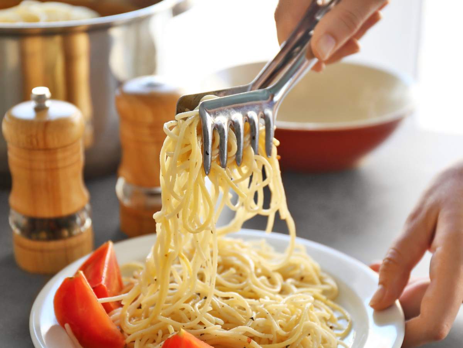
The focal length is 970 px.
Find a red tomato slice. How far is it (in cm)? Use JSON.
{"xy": [103, 274], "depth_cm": 70.4}
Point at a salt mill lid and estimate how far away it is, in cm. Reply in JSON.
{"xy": [147, 100], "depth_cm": 79.0}
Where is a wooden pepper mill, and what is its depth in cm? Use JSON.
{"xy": [142, 150], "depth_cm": 80.8}
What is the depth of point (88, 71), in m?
0.85
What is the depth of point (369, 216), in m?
0.86
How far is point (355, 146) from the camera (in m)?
0.88
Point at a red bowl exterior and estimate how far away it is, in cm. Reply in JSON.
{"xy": [329, 146], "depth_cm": 87.0}
